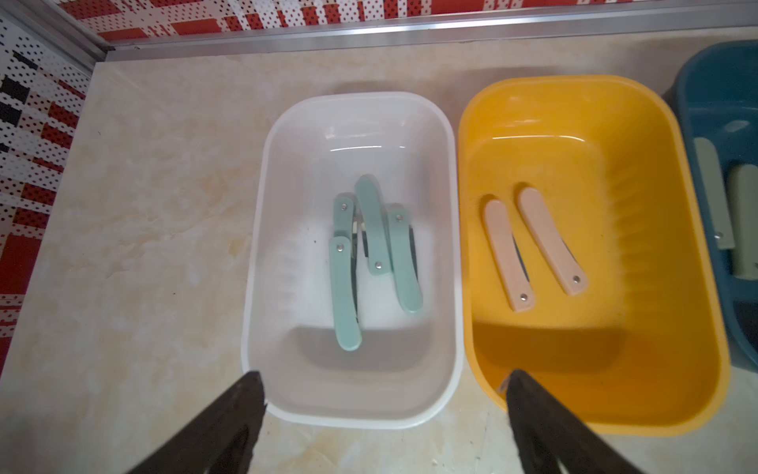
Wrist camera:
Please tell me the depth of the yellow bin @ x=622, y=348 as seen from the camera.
8.9 in
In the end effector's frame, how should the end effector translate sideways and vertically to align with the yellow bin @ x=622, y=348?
Right: 8.1 in / down: 3.7 in
